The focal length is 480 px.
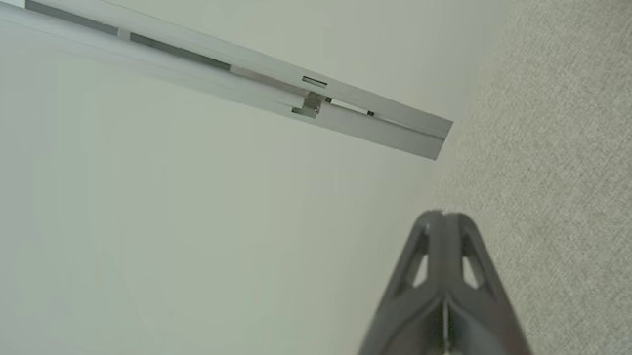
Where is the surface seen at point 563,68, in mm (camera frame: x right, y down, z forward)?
(133, -60, 242)

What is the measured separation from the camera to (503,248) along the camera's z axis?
0.25 metres

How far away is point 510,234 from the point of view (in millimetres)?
252

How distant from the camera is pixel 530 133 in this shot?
260mm

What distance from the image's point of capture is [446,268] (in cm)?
8.4

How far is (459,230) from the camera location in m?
0.09

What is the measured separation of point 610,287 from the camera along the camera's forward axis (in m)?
0.17

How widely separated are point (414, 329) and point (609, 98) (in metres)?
0.18

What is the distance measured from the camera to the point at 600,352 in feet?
0.54

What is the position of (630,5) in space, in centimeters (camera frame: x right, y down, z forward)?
(14.3, -8.0, 19.7)

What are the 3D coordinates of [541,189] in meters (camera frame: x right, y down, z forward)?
(0.115, 0.006, 0.231)

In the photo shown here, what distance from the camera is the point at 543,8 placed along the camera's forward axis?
28.5 centimetres

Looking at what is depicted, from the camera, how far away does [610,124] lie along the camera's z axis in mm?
191
